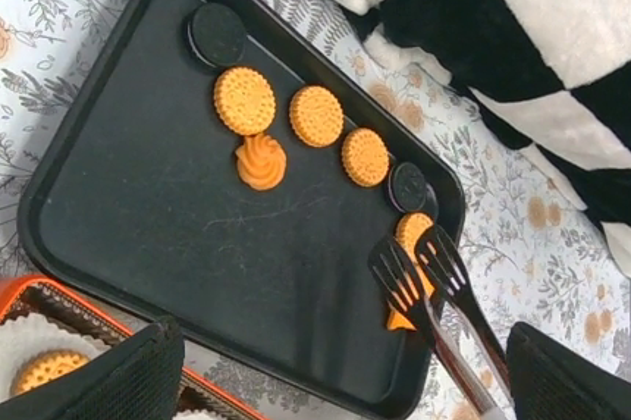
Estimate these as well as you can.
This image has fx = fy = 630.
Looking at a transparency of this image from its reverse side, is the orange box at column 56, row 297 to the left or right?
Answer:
right
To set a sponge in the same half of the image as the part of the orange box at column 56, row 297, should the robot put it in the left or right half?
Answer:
left
